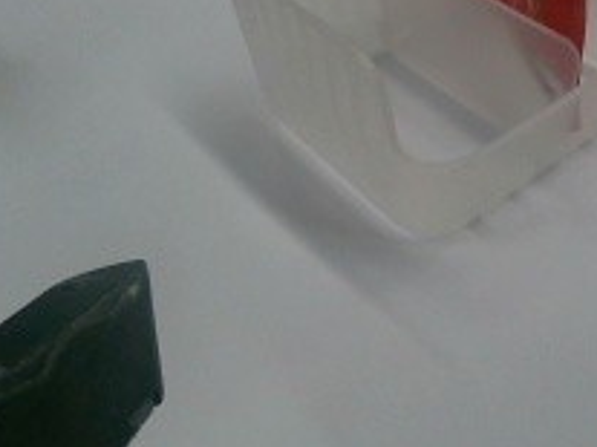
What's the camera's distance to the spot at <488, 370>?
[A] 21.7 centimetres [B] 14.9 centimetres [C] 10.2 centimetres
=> [A] 21.7 centimetres
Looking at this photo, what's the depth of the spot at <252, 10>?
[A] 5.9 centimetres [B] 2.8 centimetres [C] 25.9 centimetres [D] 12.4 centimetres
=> [C] 25.9 centimetres
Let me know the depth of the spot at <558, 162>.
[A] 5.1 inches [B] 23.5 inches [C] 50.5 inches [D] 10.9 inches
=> [D] 10.9 inches
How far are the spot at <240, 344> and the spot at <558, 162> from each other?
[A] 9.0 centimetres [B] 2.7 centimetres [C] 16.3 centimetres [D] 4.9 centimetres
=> [C] 16.3 centimetres
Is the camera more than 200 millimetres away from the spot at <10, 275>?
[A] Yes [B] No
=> [A] Yes
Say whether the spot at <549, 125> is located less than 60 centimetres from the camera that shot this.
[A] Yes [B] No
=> [A] Yes
